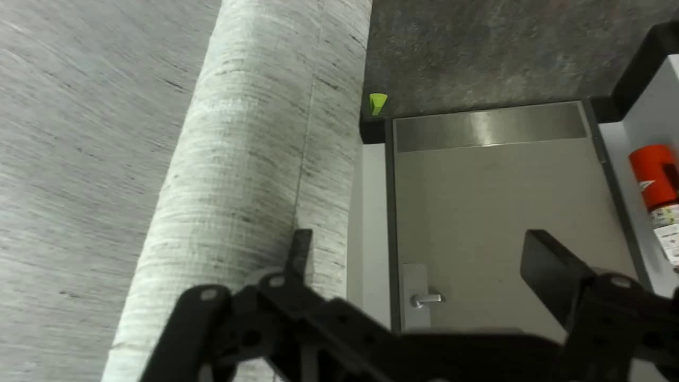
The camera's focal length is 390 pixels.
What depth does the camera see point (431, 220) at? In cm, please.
141 cm.

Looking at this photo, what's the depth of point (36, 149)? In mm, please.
223 mm.

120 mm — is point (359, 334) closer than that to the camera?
Yes.

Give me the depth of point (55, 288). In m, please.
0.21 m.

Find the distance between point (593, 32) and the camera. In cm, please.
142 cm.

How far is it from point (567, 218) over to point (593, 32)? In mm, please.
686 mm.

